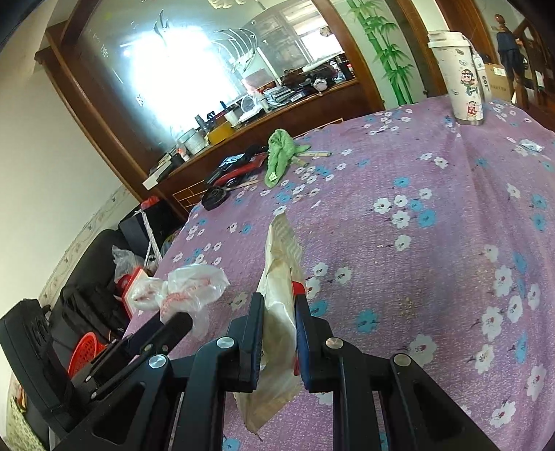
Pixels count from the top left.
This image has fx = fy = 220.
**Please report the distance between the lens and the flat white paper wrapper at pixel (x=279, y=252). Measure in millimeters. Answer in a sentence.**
From the viewpoint of this photo, the flat white paper wrapper at pixel (x=279, y=252) is 126 millimeters away.

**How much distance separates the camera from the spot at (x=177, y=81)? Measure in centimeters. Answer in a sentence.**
Measured from the camera, the spot at (x=177, y=81) is 89.3 centimeters away.

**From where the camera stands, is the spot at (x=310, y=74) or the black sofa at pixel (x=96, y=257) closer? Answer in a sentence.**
Out of the spot at (x=310, y=74) and the black sofa at pixel (x=96, y=257), closest to the camera is the spot at (x=310, y=74).

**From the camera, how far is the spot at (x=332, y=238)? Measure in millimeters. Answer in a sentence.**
The camera is separated from the spot at (x=332, y=238) by 261 millimeters.

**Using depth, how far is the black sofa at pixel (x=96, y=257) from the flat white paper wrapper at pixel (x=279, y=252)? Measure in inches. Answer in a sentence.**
The segment joining the black sofa at pixel (x=96, y=257) and the flat white paper wrapper at pixel (x=279, y=252) has a length of 56.4 inches.

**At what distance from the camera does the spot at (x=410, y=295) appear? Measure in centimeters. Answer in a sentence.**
The camera is separated from the spot at (x=410, y=295) by 16.2 centimeters.

